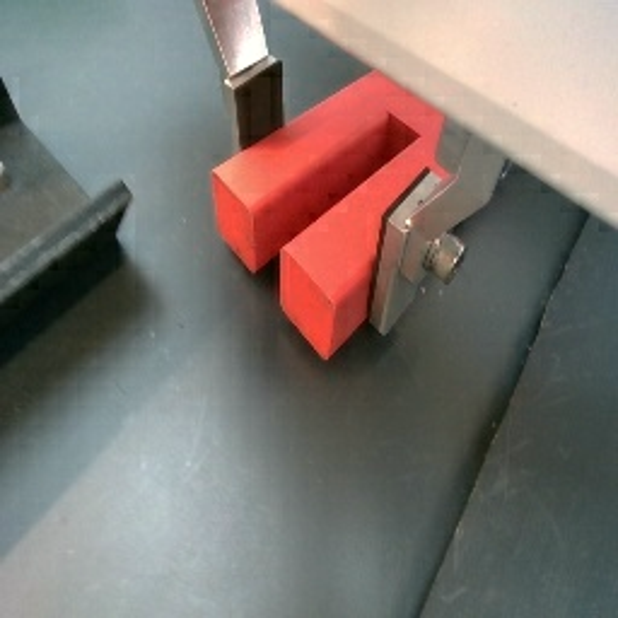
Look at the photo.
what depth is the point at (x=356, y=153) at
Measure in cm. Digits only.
16.3

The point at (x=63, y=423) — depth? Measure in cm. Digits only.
12.1

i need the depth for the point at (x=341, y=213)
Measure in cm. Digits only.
13.5

